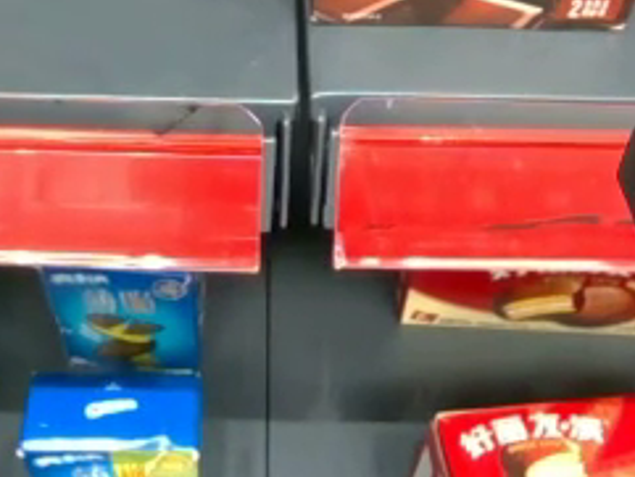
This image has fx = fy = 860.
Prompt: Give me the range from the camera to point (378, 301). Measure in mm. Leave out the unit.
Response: 629

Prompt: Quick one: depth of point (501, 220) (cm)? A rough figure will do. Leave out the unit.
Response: 23

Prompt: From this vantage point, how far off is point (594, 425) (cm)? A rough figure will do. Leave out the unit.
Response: 48

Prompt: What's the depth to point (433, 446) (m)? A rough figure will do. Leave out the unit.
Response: 0.49

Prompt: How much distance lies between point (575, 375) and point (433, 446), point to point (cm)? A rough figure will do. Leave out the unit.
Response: 16

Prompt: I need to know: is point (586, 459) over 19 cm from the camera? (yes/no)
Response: Yes.

